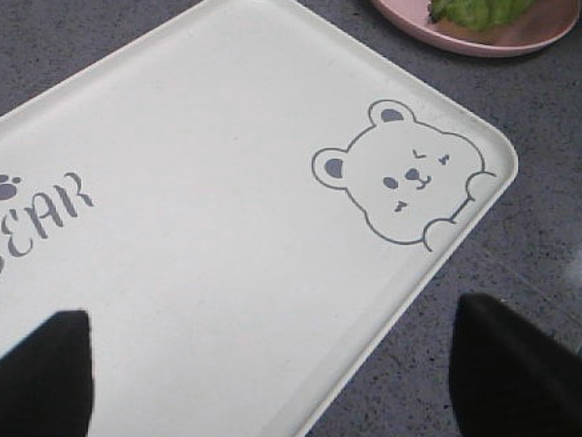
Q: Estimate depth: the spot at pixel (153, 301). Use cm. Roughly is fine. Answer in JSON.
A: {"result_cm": 37}
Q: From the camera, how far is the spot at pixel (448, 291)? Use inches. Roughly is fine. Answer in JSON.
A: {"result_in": 16}
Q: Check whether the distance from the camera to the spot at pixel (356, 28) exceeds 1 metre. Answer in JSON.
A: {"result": false}
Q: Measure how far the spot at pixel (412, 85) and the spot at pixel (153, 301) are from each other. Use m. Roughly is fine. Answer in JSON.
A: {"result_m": 0.25}
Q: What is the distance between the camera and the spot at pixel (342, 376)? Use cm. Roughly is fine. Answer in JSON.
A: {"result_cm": 36}
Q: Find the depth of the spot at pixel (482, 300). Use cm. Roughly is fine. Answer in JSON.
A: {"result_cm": 12}
